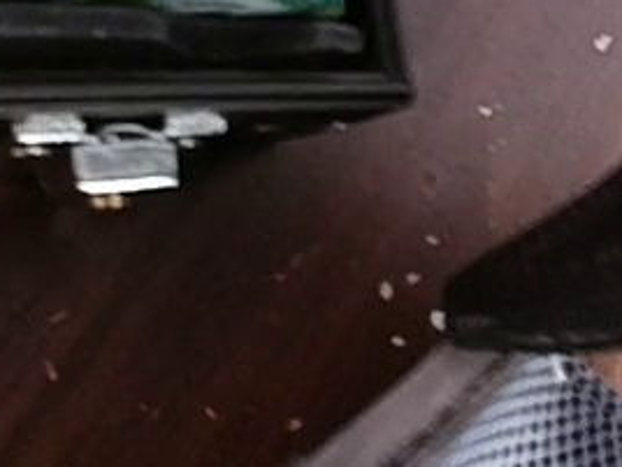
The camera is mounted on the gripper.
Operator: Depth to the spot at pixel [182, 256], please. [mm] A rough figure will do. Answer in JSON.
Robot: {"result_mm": 125}
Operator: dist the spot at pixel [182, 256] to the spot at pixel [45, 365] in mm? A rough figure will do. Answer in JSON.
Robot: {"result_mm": 29}
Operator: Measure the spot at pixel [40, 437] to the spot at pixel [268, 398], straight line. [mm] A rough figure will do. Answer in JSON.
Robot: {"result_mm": 40}
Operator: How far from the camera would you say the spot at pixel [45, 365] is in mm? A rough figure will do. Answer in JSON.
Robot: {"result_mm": 110}
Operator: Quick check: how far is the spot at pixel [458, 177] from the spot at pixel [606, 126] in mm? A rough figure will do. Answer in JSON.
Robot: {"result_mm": 65}
